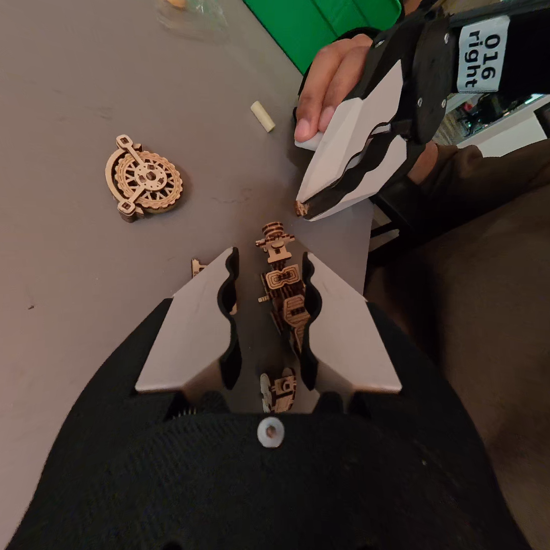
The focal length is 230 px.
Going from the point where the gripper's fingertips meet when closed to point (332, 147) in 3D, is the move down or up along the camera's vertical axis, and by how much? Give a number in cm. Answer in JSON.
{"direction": "up", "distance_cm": 5.9}

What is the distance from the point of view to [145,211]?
0.455 feet

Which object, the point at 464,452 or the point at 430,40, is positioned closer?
the point at 464,452

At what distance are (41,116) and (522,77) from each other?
27.7 centimetres

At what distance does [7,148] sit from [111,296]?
8.3cm

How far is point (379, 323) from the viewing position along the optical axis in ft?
0.27

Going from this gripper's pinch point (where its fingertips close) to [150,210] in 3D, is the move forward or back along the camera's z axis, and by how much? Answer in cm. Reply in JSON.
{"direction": "back", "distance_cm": 2.2}

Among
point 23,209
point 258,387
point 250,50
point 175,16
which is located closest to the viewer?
point 23,209

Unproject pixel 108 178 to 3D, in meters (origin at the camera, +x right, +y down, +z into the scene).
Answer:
(-0.086, -0.050, 0.120)

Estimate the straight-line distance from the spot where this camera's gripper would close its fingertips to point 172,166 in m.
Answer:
0.08

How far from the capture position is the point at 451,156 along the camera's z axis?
340 millimetres

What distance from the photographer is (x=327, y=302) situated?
0.09m

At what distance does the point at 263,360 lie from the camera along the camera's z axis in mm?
164

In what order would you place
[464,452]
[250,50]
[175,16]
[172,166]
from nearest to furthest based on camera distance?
1. [464,452]
2. [172,166]
3. [175,16]
4. [250,50]

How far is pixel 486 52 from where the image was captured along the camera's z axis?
0.15m

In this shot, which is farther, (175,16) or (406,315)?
(406,315)

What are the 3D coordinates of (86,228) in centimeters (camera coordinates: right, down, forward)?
(-9.8, -2.4, 12.0)

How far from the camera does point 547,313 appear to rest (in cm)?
18.3

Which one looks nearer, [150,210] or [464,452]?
[464,452]

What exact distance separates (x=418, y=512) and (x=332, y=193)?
0.466ft

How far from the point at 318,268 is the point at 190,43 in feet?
0.71

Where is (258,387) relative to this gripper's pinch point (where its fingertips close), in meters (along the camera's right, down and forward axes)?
(-0.011, 0.091, 0.005)

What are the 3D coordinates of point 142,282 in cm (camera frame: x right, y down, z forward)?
(-7.5, 0.4, 13.0)

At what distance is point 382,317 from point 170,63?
22.6 centimetres

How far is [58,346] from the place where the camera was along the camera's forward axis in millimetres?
105

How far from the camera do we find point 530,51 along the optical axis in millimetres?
133

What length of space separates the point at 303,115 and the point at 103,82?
4.93 inches
